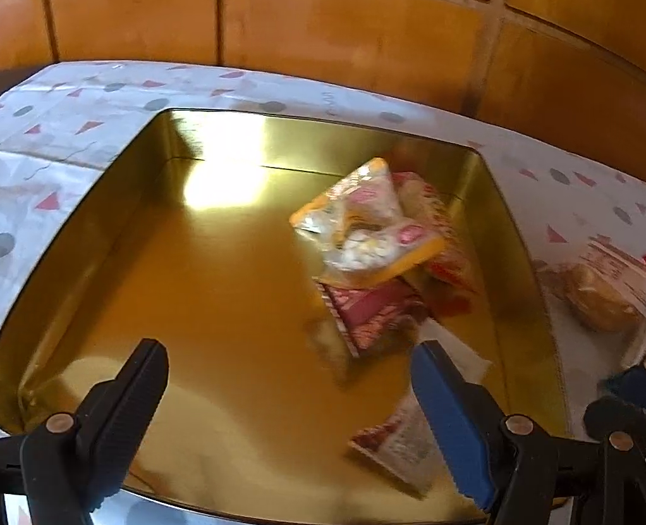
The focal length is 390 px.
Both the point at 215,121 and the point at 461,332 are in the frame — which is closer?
the point at 461,332

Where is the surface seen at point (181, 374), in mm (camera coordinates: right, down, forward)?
(-76, 62, 197)

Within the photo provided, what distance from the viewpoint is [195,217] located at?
27.7cm

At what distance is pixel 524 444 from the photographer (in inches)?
2.68

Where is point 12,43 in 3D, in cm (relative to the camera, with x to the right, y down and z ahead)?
(-65.3, -46.0, 52.7)

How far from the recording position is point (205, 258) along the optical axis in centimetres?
25.5

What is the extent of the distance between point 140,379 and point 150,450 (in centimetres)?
10.9

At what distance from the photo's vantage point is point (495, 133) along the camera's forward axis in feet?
1.49

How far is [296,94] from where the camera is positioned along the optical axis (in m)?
0.44

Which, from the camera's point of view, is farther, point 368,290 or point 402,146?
point 402,146

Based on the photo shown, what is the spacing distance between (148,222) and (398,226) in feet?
0.59

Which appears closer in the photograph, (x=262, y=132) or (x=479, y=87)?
(x=262, y=132)

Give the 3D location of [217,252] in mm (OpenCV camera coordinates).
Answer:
(-72, -6, 259)

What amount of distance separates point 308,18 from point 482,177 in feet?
1.14

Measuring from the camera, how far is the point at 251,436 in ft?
0.59

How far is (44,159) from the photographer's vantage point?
30.9cm

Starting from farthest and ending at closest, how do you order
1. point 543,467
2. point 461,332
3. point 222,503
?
point 461,332 > point 222,503 > point 543,467

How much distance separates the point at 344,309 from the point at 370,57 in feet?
1.36

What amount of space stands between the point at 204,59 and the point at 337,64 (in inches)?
8.29

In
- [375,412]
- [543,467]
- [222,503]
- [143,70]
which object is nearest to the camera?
[543,467]

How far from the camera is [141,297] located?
225 mm

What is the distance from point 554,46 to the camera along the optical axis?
0.40 m

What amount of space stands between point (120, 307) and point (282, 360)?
10.6 centimetres
